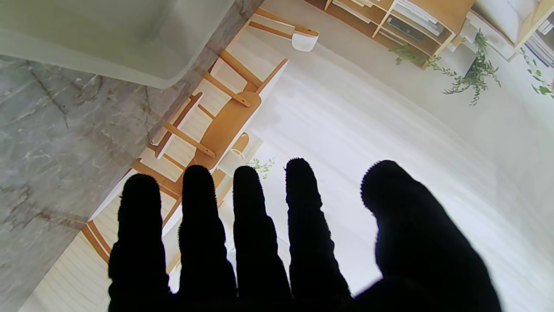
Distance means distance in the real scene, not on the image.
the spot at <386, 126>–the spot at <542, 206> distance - 35cm
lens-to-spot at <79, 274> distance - 41cm
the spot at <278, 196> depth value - 43cm
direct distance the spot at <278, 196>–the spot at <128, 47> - 31cm
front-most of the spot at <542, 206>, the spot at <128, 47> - the spot at <128, 47>
